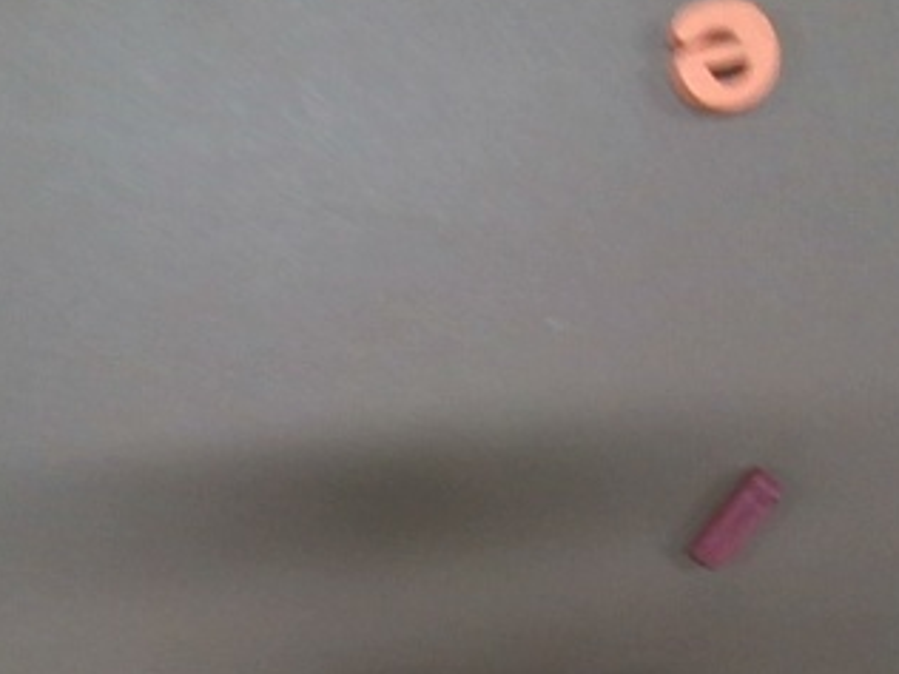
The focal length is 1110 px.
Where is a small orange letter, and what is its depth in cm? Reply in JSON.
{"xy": [726, 44], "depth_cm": 26.1}
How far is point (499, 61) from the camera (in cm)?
26.3
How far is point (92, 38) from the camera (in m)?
0.254
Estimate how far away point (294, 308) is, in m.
0.268
